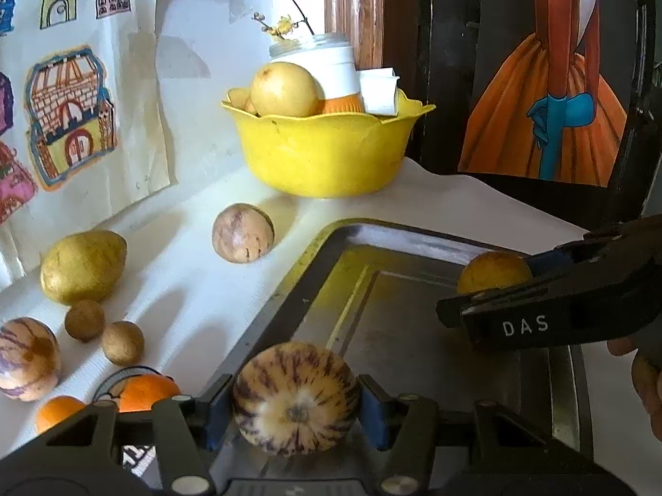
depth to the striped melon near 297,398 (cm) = 12.1
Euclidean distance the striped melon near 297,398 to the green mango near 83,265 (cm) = 18.1
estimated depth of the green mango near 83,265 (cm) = 21.2
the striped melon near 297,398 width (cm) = 4.6
